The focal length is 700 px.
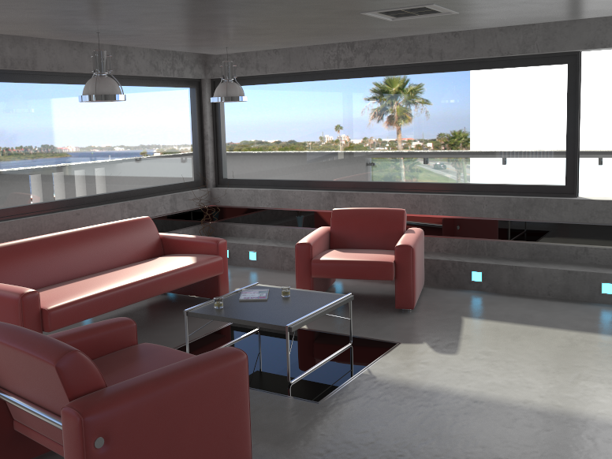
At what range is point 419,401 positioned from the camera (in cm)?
469

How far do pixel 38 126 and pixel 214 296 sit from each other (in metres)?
2.59

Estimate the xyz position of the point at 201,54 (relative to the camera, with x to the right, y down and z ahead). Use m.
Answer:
(-1.41, -2.35, 9.29)

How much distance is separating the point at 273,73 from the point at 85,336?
5.56 meters

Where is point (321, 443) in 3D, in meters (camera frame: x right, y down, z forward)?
(0.09, 1.24, 4.12)

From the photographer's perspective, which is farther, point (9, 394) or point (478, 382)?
point (478, 382)

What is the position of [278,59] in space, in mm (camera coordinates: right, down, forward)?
(-345, -2152, 8789)

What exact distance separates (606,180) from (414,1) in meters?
5.76

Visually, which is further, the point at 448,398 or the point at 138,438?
the point at 448,398

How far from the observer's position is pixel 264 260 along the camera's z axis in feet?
29.2

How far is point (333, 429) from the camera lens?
14.1 ft

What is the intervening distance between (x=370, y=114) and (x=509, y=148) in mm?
1708

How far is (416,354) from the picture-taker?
5.61 meters

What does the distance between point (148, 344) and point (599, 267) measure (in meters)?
4.82

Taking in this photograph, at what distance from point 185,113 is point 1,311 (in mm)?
4692

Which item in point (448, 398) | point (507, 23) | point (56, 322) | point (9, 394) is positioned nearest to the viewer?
point (9, 394)

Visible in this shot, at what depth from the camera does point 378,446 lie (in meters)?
4.07

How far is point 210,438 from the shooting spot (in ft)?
11.7

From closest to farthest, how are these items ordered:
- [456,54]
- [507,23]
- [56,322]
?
1. [56,322]
2. [507,23]
3. [456,54]

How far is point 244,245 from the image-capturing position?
9.01 meters

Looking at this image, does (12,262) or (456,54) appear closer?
(12,262)

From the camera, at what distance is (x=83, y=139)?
779 cm

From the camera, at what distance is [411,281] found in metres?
6.70
